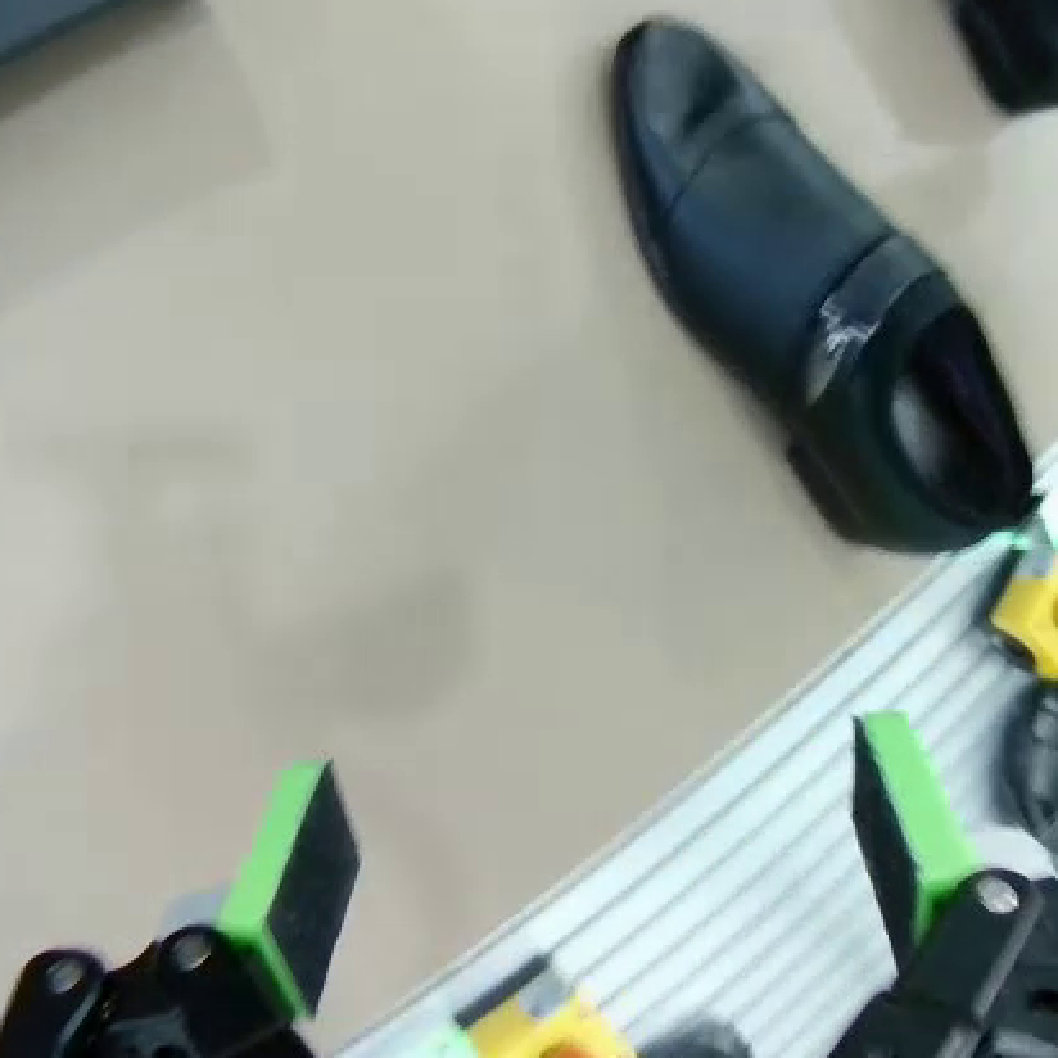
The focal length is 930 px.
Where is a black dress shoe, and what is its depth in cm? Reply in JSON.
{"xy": [833, 317], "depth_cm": 35.9}
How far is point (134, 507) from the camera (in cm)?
31.2
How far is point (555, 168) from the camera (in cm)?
38.2
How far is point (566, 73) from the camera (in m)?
0.383
